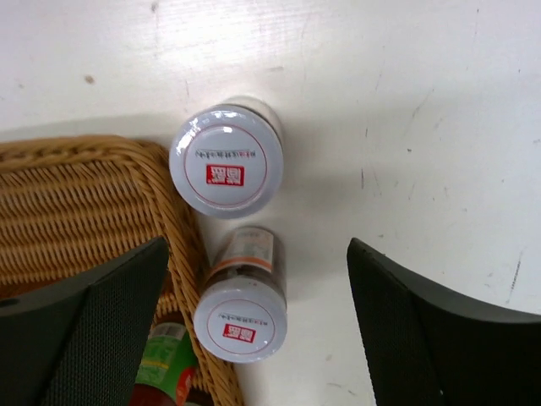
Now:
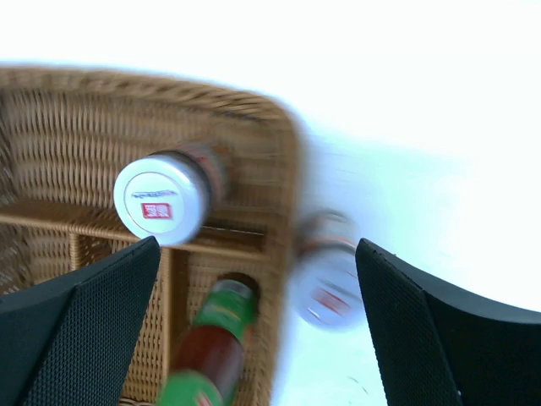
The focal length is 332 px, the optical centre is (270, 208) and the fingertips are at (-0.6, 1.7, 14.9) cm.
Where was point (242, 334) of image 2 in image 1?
[174, 384]
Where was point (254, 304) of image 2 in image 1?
[190, 343]
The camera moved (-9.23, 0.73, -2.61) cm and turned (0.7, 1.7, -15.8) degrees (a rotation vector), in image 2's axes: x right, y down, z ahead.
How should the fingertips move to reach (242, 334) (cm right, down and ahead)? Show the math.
Match in image 1: (174, 384)
Lens distortion: small
Without the rotation = (174, 384) rotated by (-0.7, -1.7, 15.8) degrees = (117, 356)
Shift in x = 117 - 242 = -125 px
Pixels from centre = 117 - 270 = -153 px
Depth = (focal length * move right - pixels from centre * move ahead) / shift = (332 * (-9.23) - (-153) * (-2.61)) / (-125) = (-3064.36 - 399.33) / (-125) = -3463.69 / (-125) = 27.7 cm
Right of the camera = (x - centre x) * depth / focal length = (242 - 270) * 27.7 / 332 = -2.3 cm
Down from the camera = (y - centre y) * depth / focal length = (334 - 208) * 27.7 / 332 = 10.5 cm
From the fingertips = (right, down, depth) - fingertips = (-2.3, 10.5, 27.7) - (-0.6, 1.7, 14.9) = (-1.7, 8.8, 12.8) cm
Would the fingertips close on that exact spot? no
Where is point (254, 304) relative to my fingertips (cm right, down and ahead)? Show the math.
Match in image 1: (190, 343)
Lens distortion: small
Without the rotation = (190, 343) rotated by (-0.7, -1.7, 15.8) degrees = (144, 320)
Shift in x = 144 - 254 = -110 px
Pixels from centre = 144 - 270 = -126 px
Depth = (focal length * move right - pixels from centre * move ahead) / shift = (332 * (-9.23) - (-126) * (-2.61)) / (-110) = (-3064.36 - 328.86) / (-110) = -3393.22 / (-110) = 30.8 cm
Right of the camera = (x - centre x) * depth / focal length = (254 - 270) * 30.8 / 332 = -1.5 cm
Down from the camera = (y - centre y) * depth / focal length = (304 - 208) * 30.8 / 332 = 8.9 cm
From the fingertips = (right, down, depth) - fingertips = (-1.5, 8.9, 30.8) - (-0.6, 1.7, 14.9) = (-0.9, 7.2, 15.9) cm
Would the fingertips close on that exact spot? no
